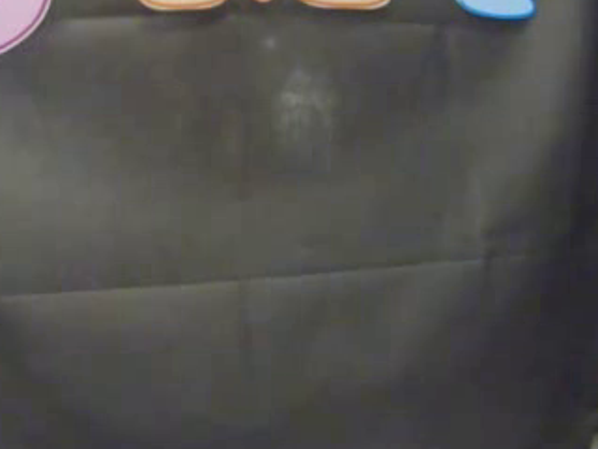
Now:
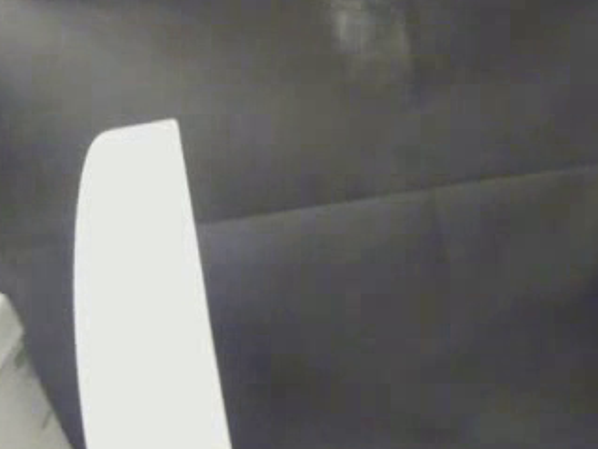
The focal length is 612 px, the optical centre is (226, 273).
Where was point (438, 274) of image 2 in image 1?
[243, 356]
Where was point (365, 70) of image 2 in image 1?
[195, 166]
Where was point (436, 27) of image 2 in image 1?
[267, 128]
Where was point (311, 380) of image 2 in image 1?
[118, 442]
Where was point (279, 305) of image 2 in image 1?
[91, 372]
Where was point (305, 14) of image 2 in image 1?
[144, 112]
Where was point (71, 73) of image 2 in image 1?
out of view
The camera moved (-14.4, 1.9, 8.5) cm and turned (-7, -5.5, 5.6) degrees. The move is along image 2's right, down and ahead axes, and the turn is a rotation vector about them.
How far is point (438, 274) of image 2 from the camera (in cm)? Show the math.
In image 1: (243, 356)
Lens distortion: too large to triangulate
Depth by eye ≈ 68.2 cm
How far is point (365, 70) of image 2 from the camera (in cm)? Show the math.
In image 1: (195, 166)
Lens distortion: too large to triangulate
Depth by eye ≈ 62.7 cm
